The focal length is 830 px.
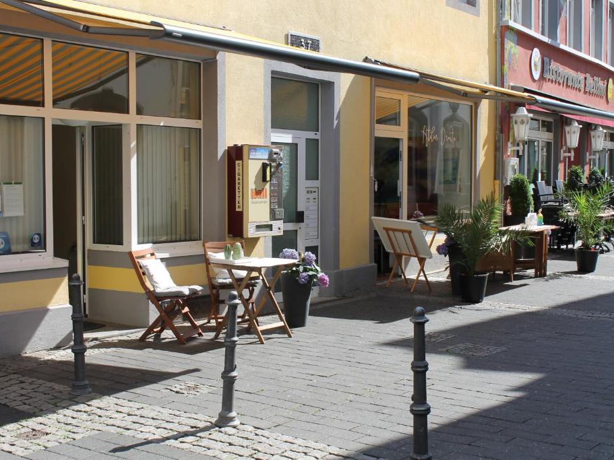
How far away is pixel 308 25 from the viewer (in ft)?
34.4

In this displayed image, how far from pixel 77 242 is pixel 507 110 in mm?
9892

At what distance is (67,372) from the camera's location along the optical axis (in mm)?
6866

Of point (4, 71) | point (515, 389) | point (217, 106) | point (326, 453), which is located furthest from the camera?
point (217, 106)

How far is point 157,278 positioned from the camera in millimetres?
7900

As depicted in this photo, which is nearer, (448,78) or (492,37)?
(448,78)

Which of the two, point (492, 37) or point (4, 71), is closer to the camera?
point (4, 71)

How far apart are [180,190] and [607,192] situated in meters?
8.01

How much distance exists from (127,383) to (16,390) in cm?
82

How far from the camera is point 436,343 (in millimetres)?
8022

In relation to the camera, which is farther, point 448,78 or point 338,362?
point 448,78

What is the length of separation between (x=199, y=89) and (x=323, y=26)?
228 cm

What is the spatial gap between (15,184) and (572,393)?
5.19 meters

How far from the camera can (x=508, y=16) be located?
1599cm

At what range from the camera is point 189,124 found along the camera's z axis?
365 inches

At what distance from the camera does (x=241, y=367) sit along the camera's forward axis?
704 centimetres

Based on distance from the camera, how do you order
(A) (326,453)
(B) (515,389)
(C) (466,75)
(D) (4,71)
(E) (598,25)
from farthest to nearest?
(E) (598,25) → (C) (466,75) → (D) (4,71) → (B) (515,389) → (A) (326,453)

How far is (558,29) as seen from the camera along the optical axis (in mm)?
19384

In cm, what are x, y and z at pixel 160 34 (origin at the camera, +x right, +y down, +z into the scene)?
(-109, -146, 620)

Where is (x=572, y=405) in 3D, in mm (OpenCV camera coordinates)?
(1864, 1230, 5857)

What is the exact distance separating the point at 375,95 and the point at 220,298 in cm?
438

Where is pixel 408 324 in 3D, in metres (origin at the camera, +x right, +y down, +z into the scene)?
(1.11, 1.03, 9.13)

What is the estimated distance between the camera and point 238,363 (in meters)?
7.19
